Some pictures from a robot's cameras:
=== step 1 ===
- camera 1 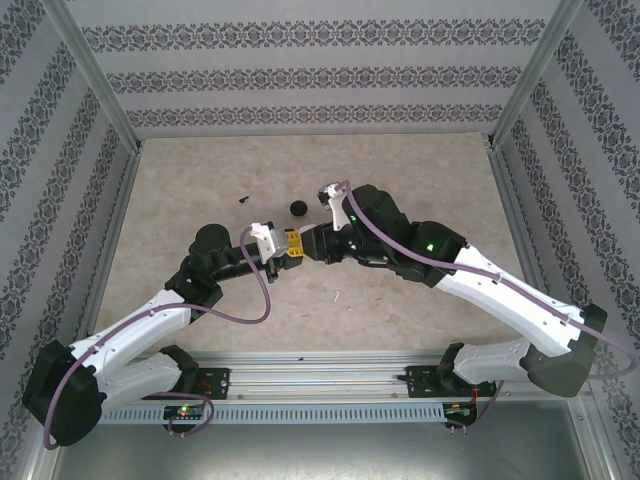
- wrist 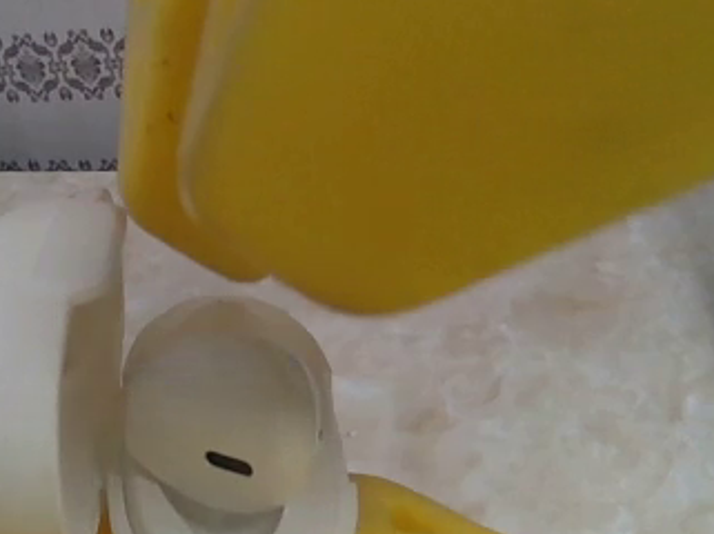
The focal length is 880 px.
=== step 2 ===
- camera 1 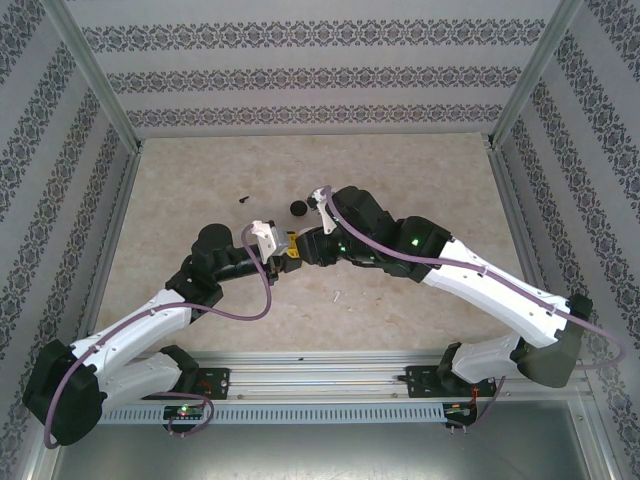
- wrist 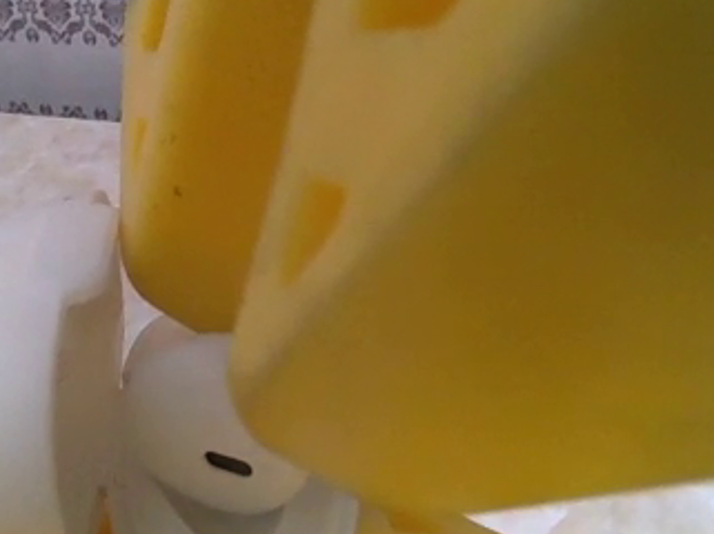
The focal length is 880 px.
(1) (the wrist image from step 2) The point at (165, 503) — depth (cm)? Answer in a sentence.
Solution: The z-distance from the camera to the point at (165, 503) is 6.9 centimetres.
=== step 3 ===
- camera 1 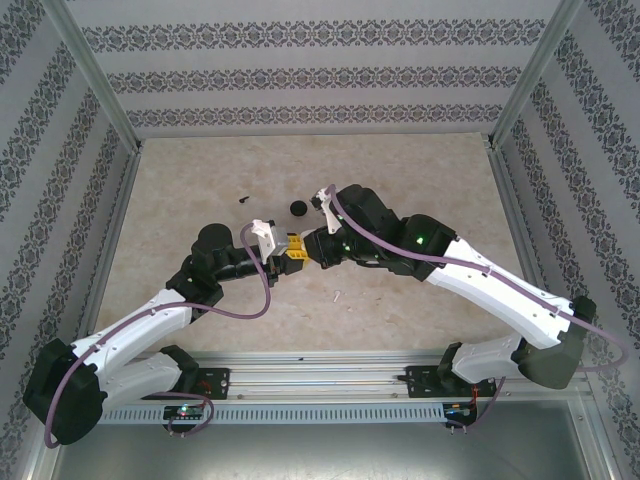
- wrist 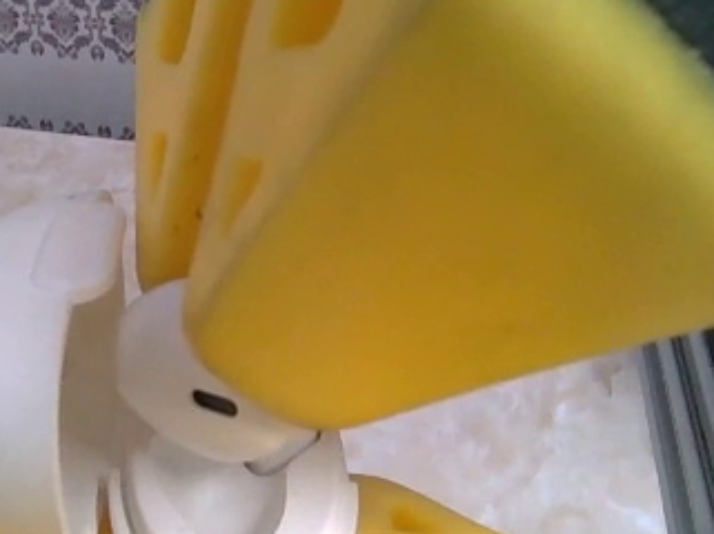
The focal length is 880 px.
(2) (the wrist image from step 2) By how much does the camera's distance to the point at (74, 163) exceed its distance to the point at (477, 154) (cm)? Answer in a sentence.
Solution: Relative to the point at (477, 154), the point at (74, 163) is further back by 63.4 centimetres.
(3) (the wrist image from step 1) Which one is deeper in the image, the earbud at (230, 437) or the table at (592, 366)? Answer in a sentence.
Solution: Measured from the camera, the farther of the table at (592, 366) and the earbud at (230, 437) is the table.
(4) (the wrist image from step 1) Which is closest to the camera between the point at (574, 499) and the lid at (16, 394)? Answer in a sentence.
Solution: Of the point at (574, 499) and the lid at (16, 394), nearest the camera position is the lid at (16, 394).
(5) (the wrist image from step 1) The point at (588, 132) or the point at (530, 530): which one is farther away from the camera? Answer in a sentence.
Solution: Seen from the camera, of the point at (588, 132) and the point at (530, 530) the further one is the point at (530, 530).
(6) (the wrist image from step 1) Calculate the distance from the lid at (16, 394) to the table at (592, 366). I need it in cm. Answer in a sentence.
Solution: The real-world distance between the lid at (16, 394) and the table at (592, 366) is approximately 46.7 centimetres.
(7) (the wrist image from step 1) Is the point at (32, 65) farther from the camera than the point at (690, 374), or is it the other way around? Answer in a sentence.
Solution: Comparing the point at (690, 374) and the point at (32, 65), the more distant object is the point at (32, 65).
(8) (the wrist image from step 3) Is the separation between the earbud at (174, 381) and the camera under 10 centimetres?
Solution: yes
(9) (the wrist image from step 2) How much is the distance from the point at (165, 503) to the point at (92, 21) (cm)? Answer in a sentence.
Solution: The real-world distance between the point at (165, 503) and the point at (92, 21) is approximately 76.4 centimetres.
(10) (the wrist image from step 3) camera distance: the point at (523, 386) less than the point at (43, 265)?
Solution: no
